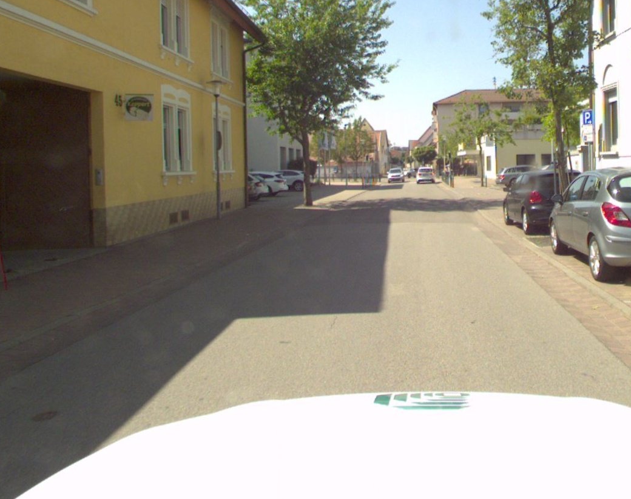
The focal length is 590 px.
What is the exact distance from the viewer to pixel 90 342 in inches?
285

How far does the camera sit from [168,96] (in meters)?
16.7

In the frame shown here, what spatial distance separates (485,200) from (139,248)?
14882 mm

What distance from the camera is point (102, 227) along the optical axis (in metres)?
13.5

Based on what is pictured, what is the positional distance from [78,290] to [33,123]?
5.07 metres

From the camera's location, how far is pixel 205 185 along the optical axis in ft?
65.5

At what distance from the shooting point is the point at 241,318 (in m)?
7.45

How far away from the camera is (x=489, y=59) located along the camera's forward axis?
41.0 ft

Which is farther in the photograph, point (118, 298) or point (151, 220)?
point (151, 220)

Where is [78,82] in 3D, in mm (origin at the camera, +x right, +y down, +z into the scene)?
(-4546, -3283, 12209)

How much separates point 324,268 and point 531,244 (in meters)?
4.17

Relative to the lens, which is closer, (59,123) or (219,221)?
(59,123)

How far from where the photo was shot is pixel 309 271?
10241 mm

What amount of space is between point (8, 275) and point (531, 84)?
9400mm

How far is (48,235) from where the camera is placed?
13.7 metres

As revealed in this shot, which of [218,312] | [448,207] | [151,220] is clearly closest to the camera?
[218,312]

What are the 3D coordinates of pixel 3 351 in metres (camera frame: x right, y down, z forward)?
(-3.17, 1.00, 7.01)

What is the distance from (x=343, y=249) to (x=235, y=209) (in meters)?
11.7

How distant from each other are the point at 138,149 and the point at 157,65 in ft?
8.62

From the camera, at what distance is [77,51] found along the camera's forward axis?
12.0m

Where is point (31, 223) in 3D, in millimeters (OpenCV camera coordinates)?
(-5826, -648, 13652)

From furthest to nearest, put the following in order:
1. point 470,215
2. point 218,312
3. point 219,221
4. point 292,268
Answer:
point 219,221
point 470,215
point 292,268
point 218,312

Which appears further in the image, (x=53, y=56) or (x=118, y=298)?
(x=53, y=56)
